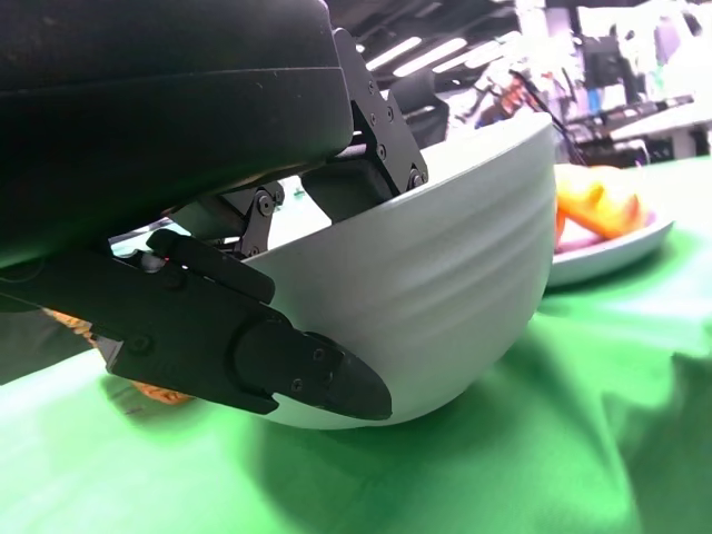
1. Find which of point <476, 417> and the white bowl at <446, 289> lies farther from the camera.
Point <476, 417>.
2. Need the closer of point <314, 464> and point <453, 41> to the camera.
Point <314, 464>.
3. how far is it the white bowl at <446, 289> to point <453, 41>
216.8 inches.
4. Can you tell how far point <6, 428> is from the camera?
13.2 inches.
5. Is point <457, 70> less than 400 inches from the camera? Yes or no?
Yes.
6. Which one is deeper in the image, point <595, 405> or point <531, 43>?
Point <531, 43>.
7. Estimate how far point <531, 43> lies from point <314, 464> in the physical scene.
101.7 inches.
